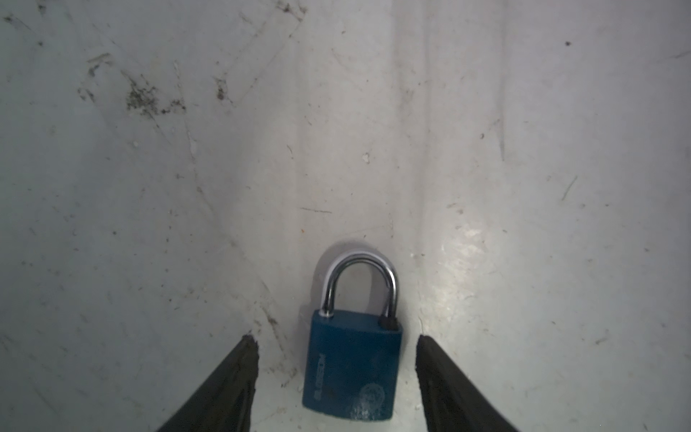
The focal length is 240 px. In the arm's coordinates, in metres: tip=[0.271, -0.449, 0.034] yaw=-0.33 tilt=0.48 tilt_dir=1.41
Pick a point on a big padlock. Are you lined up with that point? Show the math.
Big padlock: pixel (353, 353)
Where the gripper would land: (337, 350)
Error right in the image ≈ 0.007 m
Error up in the image ≈ -0.001 m
Image right, in the arm's axes = (cos(yaw), sin(yaw)) = (cos(-0.33), sin(-0.33)) = (0.946, -0.324)
Image up, in the arm's axes = (-sin(yaw), cos(yaw)) = (0.324, 0.946)
Move = error right · image right + error up · image up = 0.007 · (0.946, -0.324) + (-0.001) · (0.324, 0.946) = (0.006, -0.003) m
New position = tip + move = (0.271, -0.449) + (0.006, -0.003) = (0.277, -0.452) m
Length of the move = √(0.006² + (-0.003)²) = 0.007 m
Lined up (within 0.02 m)? 0.007 < 0.02, so yes
